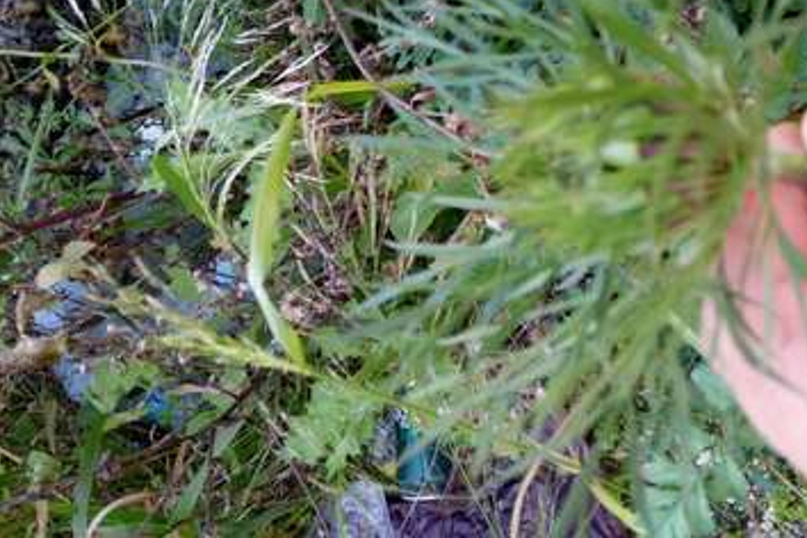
**Question:** open gripper how much for the broad green leaf at (x=272, y=235)? Measure in inches. Tell me briefly.
**Answer:** The span of the broad green leaf at (x=272, y=235) from edge to edge is 0.4 inches.

